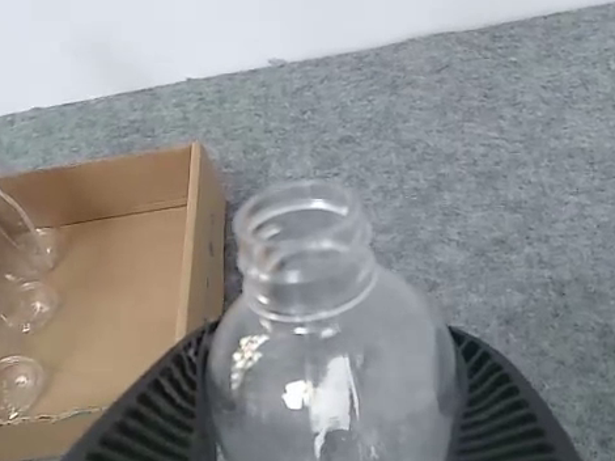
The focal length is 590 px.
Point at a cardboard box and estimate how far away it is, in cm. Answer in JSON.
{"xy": [136, 276], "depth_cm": 36.2}
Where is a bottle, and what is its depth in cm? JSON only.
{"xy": [331, 384], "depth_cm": 10.2}
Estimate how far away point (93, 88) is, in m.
0.47
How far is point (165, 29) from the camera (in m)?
0.44
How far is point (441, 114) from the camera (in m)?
0.43
